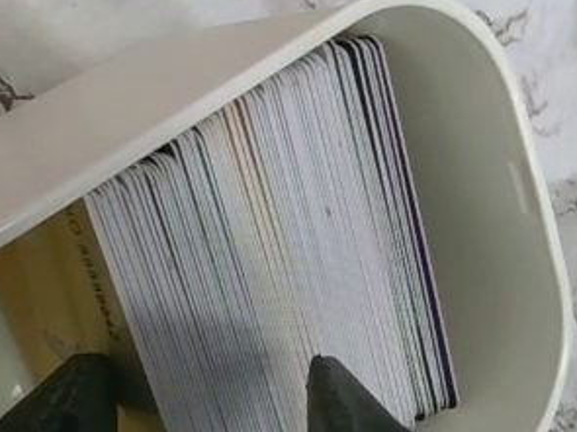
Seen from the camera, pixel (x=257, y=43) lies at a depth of 5.9 inches.
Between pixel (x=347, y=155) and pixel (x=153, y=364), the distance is 2.1 inches.
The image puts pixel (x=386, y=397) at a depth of 7.0 inches.
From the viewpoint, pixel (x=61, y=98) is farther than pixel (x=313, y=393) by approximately 1.8 inches.
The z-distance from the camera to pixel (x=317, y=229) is 6.4 inches.
